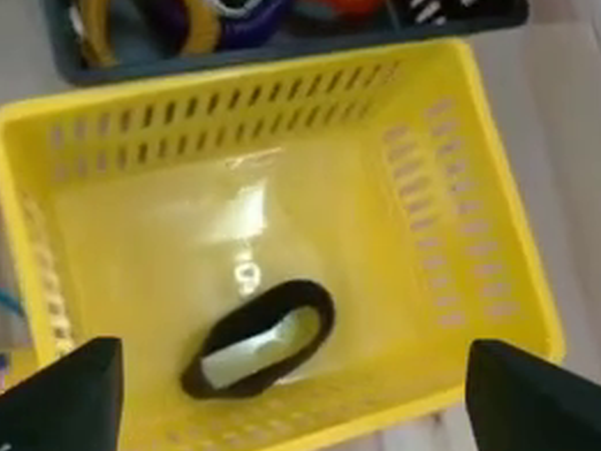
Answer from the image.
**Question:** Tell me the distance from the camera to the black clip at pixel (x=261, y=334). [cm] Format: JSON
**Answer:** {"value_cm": 26.0}

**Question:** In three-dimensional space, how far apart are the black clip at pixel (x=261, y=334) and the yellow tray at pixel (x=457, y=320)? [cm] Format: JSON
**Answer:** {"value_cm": 6.9}

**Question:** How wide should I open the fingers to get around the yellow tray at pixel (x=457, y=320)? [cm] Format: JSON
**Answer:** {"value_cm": 15.1}

